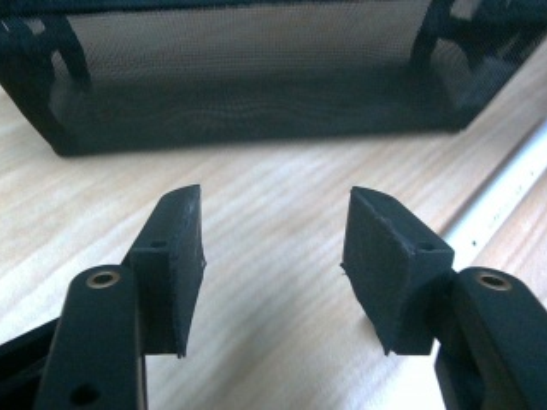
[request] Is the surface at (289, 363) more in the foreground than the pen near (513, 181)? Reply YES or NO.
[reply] YES.
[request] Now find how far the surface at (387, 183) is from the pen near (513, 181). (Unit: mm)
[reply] 57 millimetres.
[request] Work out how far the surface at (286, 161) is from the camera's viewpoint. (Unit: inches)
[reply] 6.8 inches.
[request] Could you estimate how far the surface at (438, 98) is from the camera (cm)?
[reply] 16.5 centimetres.
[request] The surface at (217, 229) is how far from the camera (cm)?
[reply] 15.3 centimetres.
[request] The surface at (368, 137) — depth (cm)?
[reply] 18.4 centimetres.
